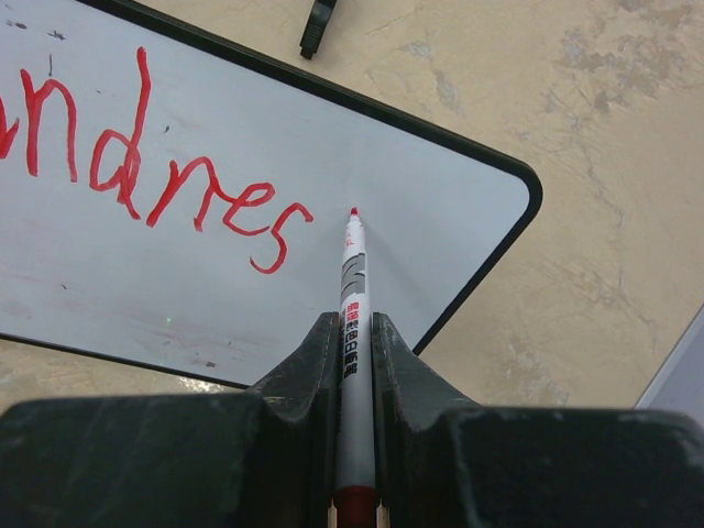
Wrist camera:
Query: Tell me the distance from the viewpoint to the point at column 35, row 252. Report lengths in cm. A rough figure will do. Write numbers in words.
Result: Twenty-one centimetres
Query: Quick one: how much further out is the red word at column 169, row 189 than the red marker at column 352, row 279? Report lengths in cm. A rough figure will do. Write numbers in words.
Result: Three centimetres
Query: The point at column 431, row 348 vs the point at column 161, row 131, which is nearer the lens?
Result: The point at column 161, row 131
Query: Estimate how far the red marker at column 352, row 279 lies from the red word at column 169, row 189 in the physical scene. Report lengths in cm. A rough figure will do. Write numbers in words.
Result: Nine centimetres
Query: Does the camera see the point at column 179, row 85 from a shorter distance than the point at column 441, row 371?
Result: Yes
